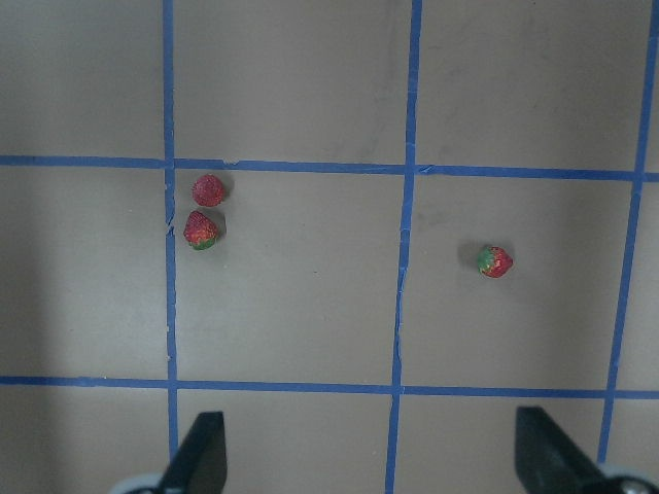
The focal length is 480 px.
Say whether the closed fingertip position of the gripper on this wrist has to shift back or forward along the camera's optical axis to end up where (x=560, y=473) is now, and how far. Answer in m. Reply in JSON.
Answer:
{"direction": "back", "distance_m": 0.044}

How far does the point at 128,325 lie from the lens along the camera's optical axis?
0.506 meters

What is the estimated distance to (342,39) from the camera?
1.521 ft

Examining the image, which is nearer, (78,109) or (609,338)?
(78,109)

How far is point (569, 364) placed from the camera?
51.6 centimetres

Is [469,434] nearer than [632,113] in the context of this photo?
No

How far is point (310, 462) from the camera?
1.743ft

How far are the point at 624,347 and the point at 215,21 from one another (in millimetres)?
540

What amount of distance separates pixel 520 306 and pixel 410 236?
14.0 centimetres

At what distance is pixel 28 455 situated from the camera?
0.529 metres

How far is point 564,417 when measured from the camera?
52.5cm

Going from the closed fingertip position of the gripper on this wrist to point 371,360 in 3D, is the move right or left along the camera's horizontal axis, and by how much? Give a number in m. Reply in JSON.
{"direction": "right", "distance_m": 0.031}

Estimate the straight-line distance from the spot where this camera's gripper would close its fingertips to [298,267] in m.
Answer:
0.343

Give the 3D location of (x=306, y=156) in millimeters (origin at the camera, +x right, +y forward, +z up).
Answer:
(-25, 481, 92)

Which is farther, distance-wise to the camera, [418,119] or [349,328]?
[349,328]

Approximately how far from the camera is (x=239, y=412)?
1.712 ft

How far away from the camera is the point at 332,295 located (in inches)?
19.79

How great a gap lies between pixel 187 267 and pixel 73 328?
0.464ft

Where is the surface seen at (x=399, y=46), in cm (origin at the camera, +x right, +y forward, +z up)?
(6.6, 46.5, 19.6)

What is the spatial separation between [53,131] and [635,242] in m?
0.604

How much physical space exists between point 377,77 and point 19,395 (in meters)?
0.509

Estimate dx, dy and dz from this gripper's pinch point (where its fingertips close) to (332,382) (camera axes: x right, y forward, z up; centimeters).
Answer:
(-1.1, 35.7, -8.7)

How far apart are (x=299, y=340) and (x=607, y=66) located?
0.414m

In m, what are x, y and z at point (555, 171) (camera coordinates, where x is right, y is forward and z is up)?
(0.227, 0.484, 0.078)

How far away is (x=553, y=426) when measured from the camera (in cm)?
13.0
